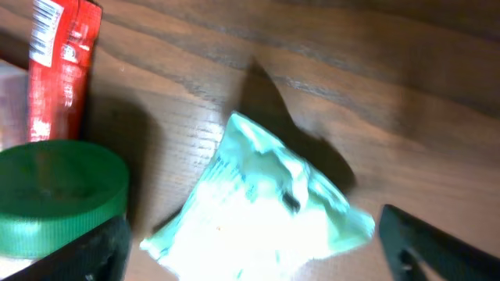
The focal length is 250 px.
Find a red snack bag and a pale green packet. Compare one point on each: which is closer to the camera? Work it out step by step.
Red snack bag: pixel (66, 18), depth ~ 12.8 cm
Pale green packet: pixel (268, 218), depth ~ 10.1 cm
Depths: 10.1 < 12.8
Closer: pale green packet
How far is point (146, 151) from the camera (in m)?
0.155
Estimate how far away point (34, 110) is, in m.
0.147
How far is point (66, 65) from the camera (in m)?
0.136
